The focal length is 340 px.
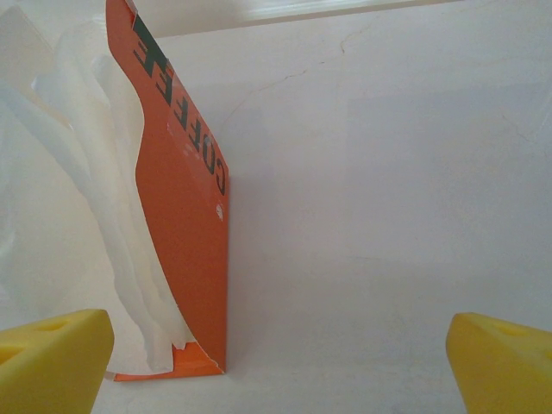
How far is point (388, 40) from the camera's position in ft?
1.061

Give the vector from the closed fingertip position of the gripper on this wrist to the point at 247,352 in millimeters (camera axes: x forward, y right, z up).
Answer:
(67, -14, -35)

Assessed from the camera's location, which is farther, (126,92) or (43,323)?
(126,92)

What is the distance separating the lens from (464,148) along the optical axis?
0.222 metres

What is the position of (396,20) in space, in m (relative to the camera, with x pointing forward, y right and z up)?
(0.347, 0.126, 0.193)

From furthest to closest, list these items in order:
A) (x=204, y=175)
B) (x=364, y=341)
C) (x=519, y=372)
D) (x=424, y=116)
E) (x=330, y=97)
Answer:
(x=330, y=97) > (x=424, y=116) > (x=204, y=175) > (x=364, y=341) > (x=519, y=372)

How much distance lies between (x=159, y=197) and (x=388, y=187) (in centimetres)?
14.3

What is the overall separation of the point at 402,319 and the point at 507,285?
2.14 inches

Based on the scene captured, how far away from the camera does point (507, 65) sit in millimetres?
272

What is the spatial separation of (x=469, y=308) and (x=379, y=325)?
0.043 metres

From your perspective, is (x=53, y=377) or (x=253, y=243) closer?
(x=53, y=377)

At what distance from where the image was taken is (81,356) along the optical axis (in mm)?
81

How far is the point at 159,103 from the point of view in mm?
143

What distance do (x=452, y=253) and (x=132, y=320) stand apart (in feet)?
0.519

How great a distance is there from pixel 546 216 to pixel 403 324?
0.104 metres

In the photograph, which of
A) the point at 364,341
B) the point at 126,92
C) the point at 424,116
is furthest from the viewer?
the point at 424,116

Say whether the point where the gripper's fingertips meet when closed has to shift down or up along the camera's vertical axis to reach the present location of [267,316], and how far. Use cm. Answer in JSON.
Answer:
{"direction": "down", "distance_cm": 2.2}

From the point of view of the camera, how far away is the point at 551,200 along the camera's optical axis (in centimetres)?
18.8

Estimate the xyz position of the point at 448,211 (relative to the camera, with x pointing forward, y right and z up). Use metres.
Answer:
(0.194, 0.100, -0.003)

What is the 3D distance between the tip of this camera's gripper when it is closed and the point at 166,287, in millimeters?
62

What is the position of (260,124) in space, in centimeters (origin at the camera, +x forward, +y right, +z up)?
(27.0, -1.1, 6.6)

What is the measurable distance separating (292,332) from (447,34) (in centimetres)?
30.9

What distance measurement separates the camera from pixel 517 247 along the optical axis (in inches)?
6.83

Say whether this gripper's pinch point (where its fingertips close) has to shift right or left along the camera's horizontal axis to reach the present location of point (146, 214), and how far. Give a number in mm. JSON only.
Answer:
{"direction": "left", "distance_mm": 43}

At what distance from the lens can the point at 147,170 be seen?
4.65 inches

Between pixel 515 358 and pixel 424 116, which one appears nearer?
pixel 515 358

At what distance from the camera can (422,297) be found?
165 millimetres
